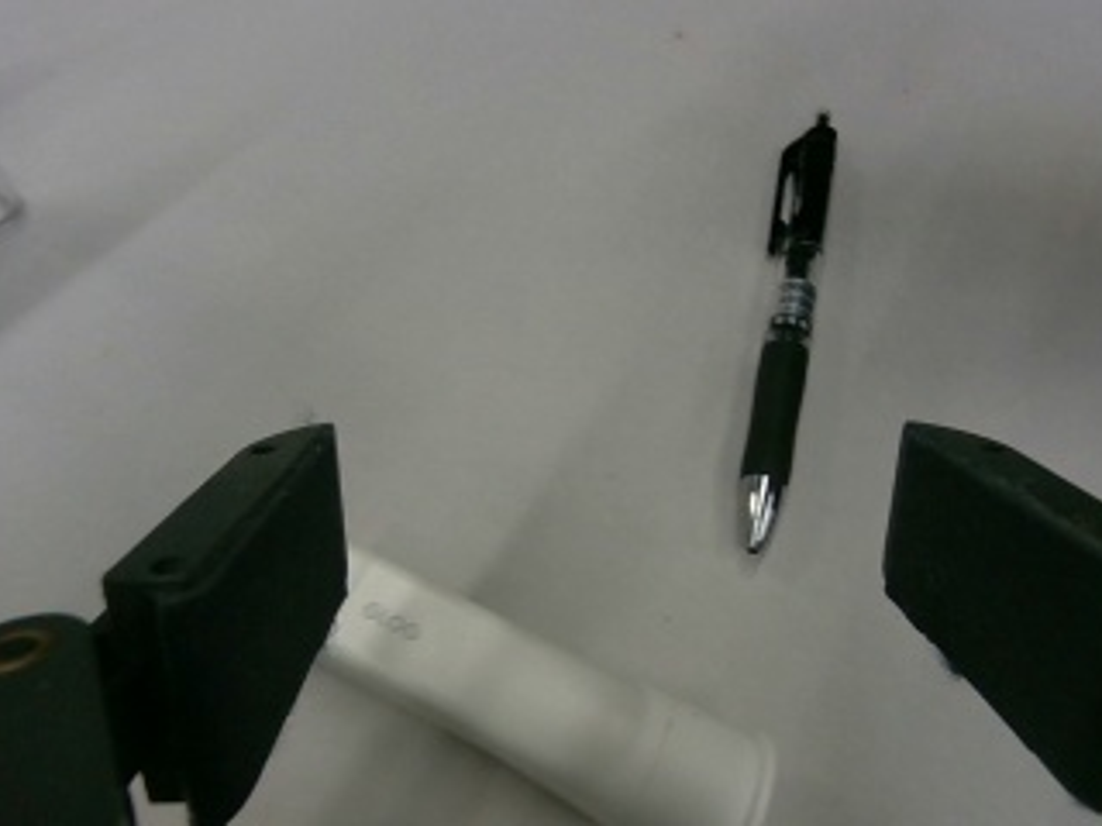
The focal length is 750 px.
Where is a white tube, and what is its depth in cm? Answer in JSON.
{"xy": [631, 755], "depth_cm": 12.1}
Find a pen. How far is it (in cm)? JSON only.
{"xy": [804, 180], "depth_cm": 21.9}
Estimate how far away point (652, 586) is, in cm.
16.1
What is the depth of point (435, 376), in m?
0.18
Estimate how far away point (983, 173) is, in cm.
24.5
